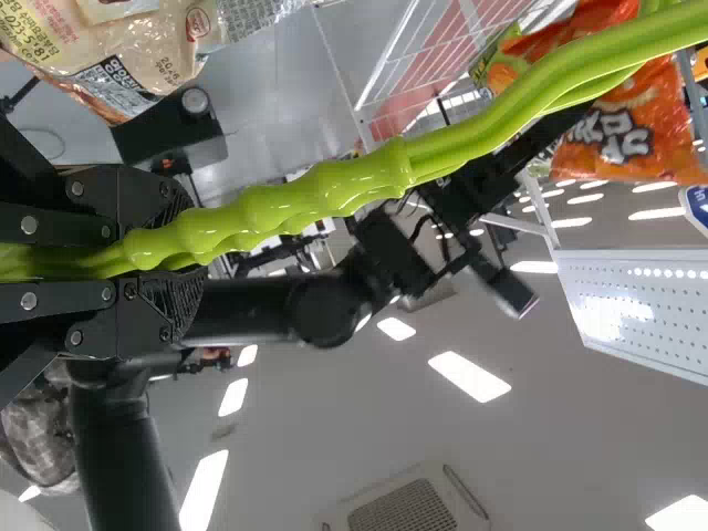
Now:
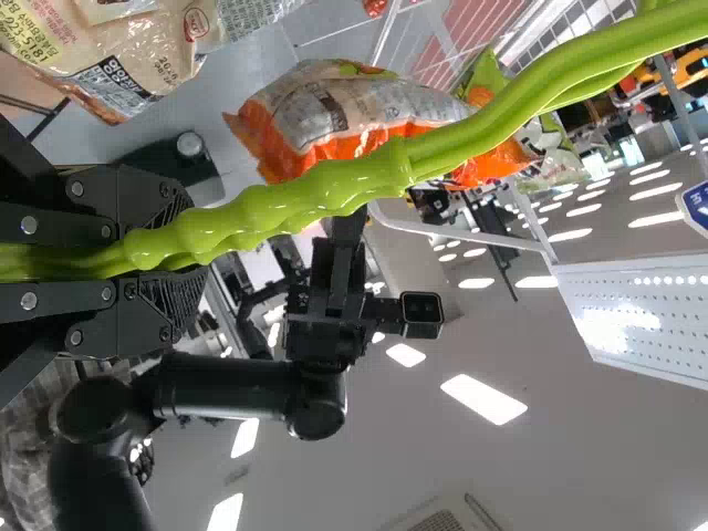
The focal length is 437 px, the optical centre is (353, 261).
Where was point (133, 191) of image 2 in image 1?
on the gripper
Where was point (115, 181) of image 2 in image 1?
on the gripper
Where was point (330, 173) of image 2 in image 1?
moved
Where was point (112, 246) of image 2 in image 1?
on the gripper
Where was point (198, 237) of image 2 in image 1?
moved
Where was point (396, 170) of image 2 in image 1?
moved
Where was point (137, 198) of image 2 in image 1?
on the gripper
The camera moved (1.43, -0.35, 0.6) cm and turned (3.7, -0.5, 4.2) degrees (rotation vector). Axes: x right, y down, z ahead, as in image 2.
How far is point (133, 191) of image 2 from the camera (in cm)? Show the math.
Match in image 1: it moves with the camera, so can't triangulate
Depth ≈ 14.8 cm
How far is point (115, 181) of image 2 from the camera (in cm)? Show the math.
Match in image 1: it moves with the camera, so can't triangulate
Depth ≈ 14.0 cm
